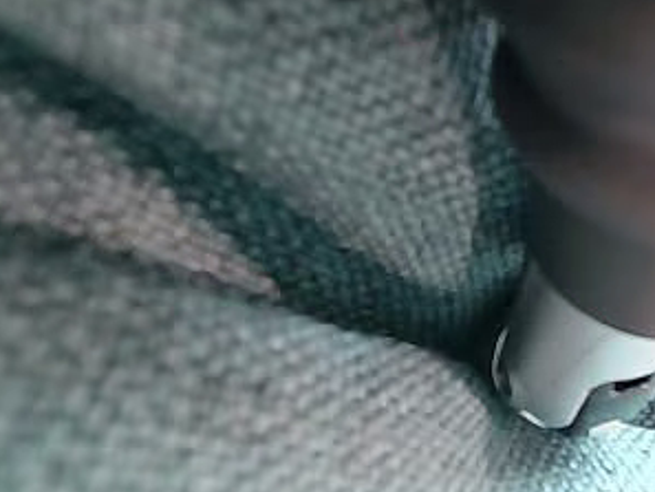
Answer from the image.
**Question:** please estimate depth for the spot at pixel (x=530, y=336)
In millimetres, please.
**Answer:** 75 mm

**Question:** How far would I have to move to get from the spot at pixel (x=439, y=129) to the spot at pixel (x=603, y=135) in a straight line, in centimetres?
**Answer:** 2 cm

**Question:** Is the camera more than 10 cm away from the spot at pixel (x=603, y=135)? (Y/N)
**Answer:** N

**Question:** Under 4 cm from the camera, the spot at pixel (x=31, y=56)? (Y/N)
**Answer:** N

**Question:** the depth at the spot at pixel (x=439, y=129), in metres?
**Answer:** 0.07 m

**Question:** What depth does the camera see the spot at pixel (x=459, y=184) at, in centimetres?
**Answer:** 7 cm

